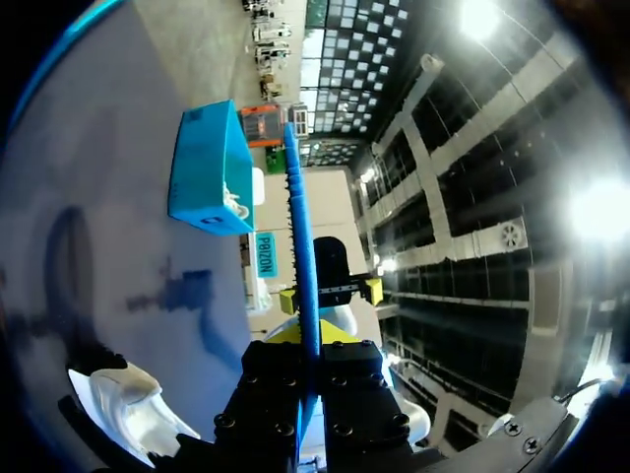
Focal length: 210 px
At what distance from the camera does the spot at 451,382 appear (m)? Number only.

4.091

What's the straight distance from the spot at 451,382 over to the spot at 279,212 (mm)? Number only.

6637

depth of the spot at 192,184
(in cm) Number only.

38.3

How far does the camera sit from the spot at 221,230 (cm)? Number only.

62.0

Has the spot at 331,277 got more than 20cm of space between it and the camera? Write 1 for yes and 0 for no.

1

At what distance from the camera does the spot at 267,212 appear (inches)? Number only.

100.4

